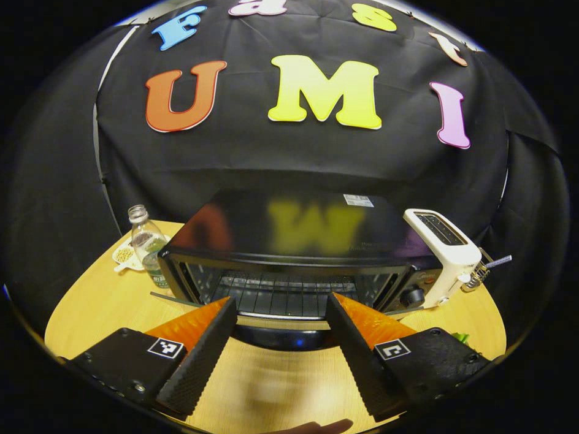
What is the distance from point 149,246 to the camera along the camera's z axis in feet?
0.76

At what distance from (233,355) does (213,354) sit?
0.658 feet

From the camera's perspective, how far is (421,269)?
6.19 inches

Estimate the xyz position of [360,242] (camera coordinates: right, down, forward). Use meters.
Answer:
(0.075, 0.030, 0.194)

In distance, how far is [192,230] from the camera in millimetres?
202

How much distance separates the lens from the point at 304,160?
53.7 cm

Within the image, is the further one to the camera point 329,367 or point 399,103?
point 399,103

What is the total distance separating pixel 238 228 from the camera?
210mm

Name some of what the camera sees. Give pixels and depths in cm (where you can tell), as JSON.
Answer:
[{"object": "white toaster", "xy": [445, 254], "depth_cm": 22.3}, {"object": "wooden table", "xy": [99, 303]}, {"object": "small dish", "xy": [124, 257], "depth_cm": 35.1}, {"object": "clear bottle", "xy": [148, 244]}, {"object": "knobs", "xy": [414, 296], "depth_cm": 16.9}, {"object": "electric oven", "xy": [289, 254], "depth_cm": 17.4}]

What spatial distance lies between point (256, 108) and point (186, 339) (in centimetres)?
58.7

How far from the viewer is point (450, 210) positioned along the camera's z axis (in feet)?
1.81

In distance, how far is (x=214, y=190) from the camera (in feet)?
1.89

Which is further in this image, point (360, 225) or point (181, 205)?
point (181, 205)

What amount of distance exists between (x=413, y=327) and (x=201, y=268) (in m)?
0.37

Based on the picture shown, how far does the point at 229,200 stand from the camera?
281 millimetres

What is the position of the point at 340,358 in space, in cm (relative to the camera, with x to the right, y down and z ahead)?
(7.7, 23.8, 21.2)

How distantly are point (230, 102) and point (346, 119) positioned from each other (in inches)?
13.37

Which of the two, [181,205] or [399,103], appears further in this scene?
[181,205]
